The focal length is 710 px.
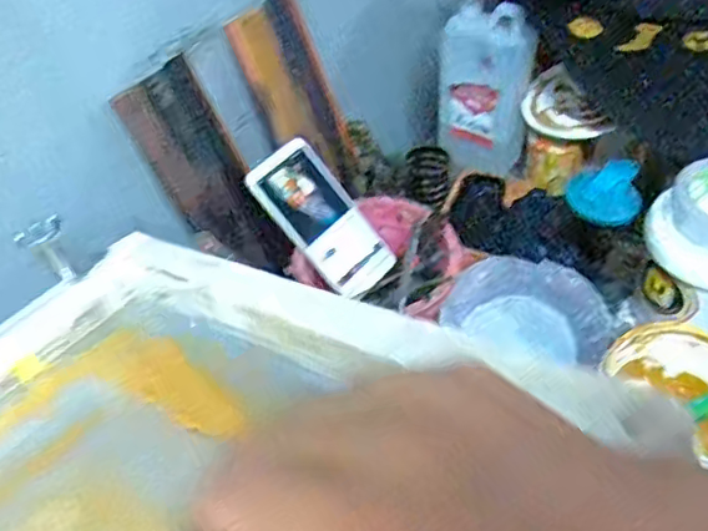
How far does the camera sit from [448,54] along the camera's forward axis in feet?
2.749

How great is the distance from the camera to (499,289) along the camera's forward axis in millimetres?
725

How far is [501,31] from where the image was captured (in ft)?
2.561

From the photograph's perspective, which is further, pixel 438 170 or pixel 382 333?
pixel 438 170

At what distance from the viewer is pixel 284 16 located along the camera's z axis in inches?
28.85

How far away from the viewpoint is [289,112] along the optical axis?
754mm

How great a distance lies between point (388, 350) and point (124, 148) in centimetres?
46.4

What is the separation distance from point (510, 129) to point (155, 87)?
1.366 ft

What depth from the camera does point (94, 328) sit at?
21.89 inches

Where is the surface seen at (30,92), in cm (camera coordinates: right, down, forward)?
(-29.7, -15.8, 64.9)

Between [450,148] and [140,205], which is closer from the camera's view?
[140,205]

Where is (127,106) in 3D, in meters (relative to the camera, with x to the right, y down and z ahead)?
(-0.209, -0.147, 0.655)

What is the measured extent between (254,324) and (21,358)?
0.212 metres

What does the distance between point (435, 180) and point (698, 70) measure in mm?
330

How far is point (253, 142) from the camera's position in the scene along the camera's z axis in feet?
2.461

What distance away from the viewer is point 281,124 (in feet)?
2.470

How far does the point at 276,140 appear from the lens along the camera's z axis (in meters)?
0.756

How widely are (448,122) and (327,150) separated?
0.626 feet

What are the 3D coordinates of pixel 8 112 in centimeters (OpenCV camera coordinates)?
(-31.1, -13.7, 63.6)

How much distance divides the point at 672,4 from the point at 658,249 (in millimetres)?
323

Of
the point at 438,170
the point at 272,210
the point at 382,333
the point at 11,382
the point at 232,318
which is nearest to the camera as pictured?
the point at 382,333

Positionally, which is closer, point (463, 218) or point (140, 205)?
point (140, 205)

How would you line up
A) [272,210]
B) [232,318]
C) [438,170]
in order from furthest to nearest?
[438,170]
[272,210]
[232,318]
